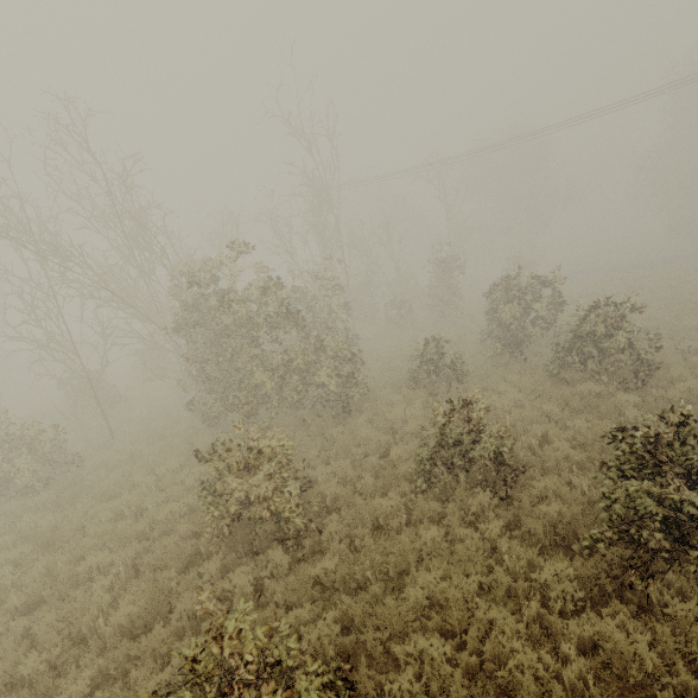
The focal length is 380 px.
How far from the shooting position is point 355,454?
10563 mm

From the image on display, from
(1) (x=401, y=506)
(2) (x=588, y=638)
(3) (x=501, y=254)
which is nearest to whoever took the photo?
(2) (x=588, y=638)

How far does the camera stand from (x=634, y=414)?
9289 millimetres

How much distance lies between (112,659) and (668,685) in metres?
7.55

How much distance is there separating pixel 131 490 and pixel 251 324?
6.22m

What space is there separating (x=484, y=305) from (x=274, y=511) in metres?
22.6

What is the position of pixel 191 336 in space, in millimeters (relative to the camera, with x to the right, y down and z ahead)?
(-5484, -419, 13157)

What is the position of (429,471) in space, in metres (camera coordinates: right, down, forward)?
(1.72, 2.65, 8.13)

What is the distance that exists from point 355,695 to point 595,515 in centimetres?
464

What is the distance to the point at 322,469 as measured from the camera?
961 cm

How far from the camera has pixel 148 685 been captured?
4.75 metres

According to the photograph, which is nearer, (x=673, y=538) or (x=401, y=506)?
(x=673, y=538)

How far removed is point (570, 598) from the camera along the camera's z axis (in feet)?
17.5

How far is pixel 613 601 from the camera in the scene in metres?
5.27

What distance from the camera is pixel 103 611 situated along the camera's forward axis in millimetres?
7004

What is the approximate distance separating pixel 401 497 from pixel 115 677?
5800mm

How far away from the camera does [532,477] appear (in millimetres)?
8252

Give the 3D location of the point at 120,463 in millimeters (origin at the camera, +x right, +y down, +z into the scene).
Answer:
(-7958, 3999, 12980)

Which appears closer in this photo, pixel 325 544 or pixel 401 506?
pixel 325 544

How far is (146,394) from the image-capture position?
871 inches

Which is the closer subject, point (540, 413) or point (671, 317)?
point (540, 413)

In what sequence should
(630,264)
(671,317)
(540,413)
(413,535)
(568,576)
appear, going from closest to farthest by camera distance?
1. (568,576)
2. (413,535)
3. (540,413)
4. (671,317)
5. (630,264)
